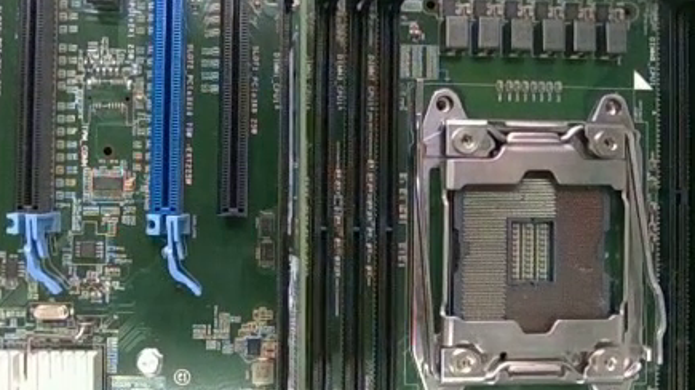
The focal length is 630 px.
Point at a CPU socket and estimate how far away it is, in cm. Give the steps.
Location: (529, 254)
Opposite edges: (536, 123), (538, 383)
Span in the image = √((538 − 536)² + (383 − 123)²) = 260 px
Real span ≈ 8.4 cm
Distance from the camera = focal length × real span ÷ span in the image = 630 × 8.4 ÷ 260 = 20.4 cm
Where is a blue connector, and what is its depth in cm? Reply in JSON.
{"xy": [168, 222], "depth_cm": 18.8}
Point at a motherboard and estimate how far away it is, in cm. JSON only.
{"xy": [210, 127], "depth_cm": 20.1}
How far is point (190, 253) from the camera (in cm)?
20.0
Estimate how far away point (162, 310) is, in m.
0.199
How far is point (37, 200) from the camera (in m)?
0.192
